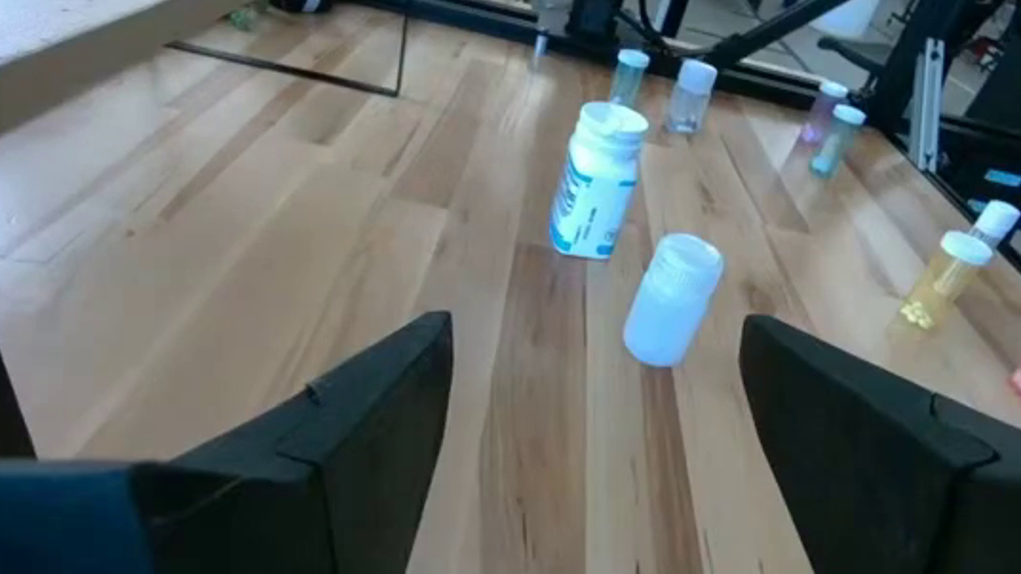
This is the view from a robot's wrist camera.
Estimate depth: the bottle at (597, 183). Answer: Around 13.6 inches
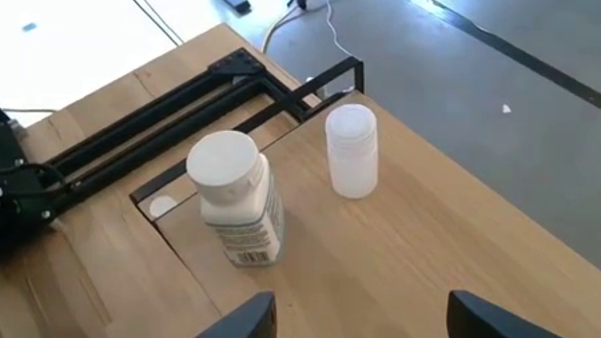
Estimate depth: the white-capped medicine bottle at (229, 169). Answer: Around 9.0 inches
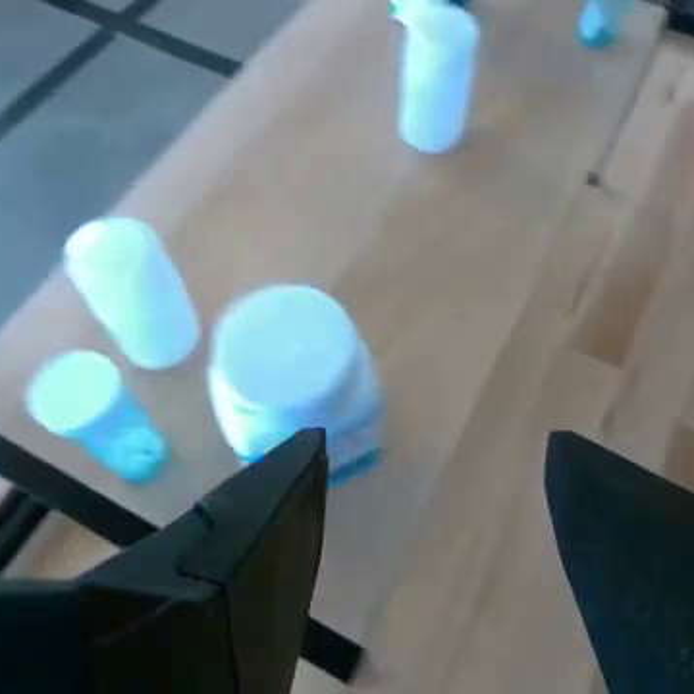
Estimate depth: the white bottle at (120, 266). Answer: Around 8.3 inches
